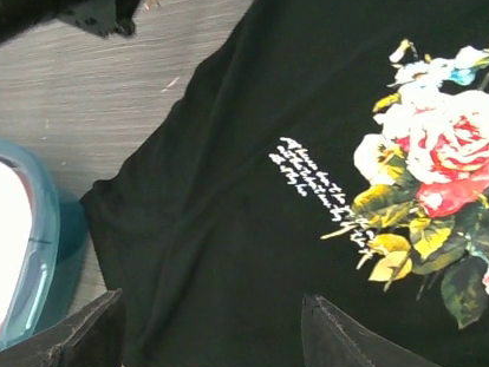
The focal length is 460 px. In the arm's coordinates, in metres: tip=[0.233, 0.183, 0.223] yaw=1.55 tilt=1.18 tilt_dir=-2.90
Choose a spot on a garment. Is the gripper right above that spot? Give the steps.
Garment: at (373, 107)
Going straight down, the gripper lands at: (375, 334)
Error right in the picture ≈ 0.013 m
Error up in the picture ≈ 0.165 m
Picture right, in the arm's axes = (cos(yaw), sin(yaw)) = (cos(1.55), sin(1.55)) = (0.021, 1.000)
Picture up, in the arm's axes = (-sin(yaw), cos(yaw)) = (-1.000, 0.021)
Move = error right · picture right + error up · picture up = 0.013 · (0.021, 1.000) + 0.165 · (-1.000, 0.021) = (-0.165, 0.016) m
New position = tip + move = (0.233, 0.183) + (-0.165, 0.016) = (0.068, 0.199) m
Length of the move = √((-0.165)² + 0.016²) = 0.166 m
Lined up (within 0.02 m)? 0.166 ≥ 0.02, so no
